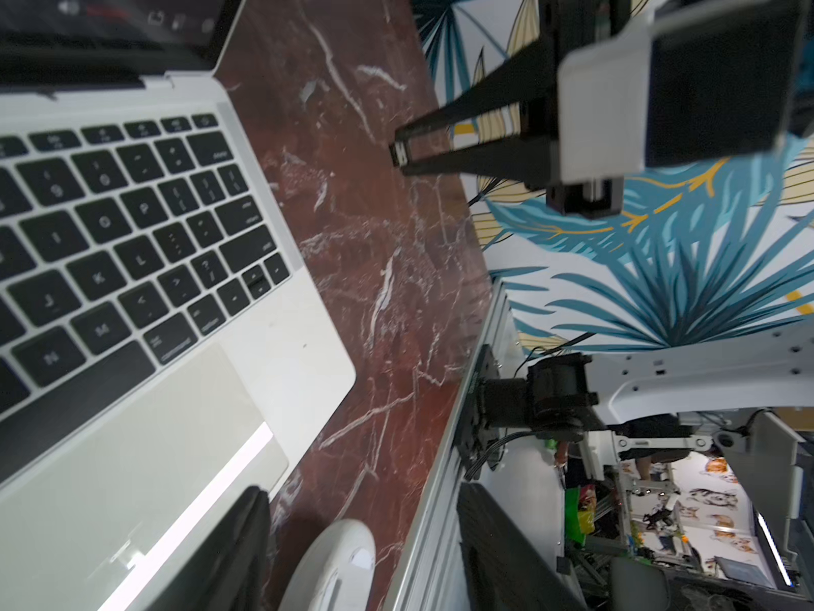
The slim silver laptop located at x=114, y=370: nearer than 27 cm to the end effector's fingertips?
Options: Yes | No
Yes
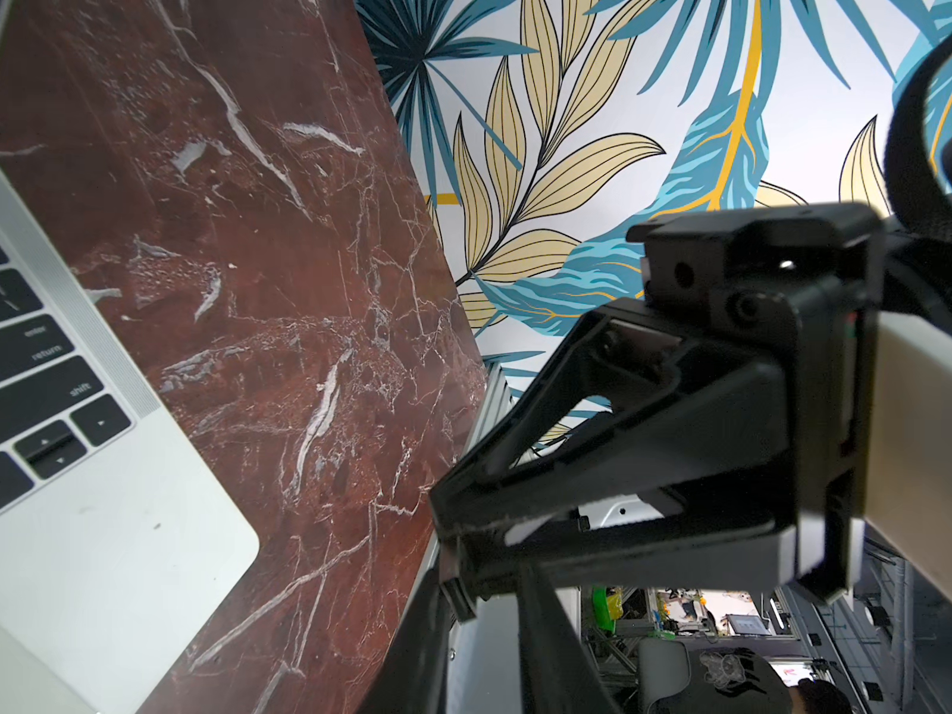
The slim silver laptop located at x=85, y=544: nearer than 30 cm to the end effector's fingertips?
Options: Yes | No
Yes
